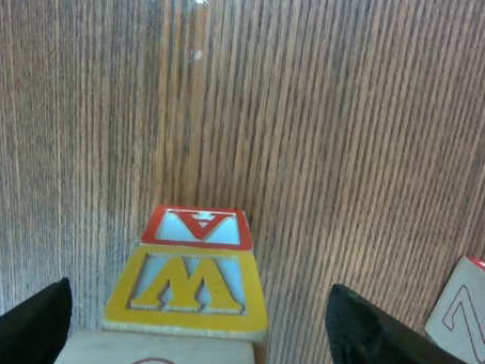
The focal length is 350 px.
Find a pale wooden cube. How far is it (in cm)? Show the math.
Location: (103, 349)
Edge pixels: (63, 349), (252, 349)
Span in the image = 252 - 63 = 189 px
Actual span ≈ 3.0 cm
Distance = focal length × actual span / span in the image = 350 × 3.0 / 189 = 5.6 cm
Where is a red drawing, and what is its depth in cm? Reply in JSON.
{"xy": [483, 346], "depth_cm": 9.9}
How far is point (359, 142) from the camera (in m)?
0.110
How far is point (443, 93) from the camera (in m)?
0.104
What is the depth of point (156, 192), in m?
0.117
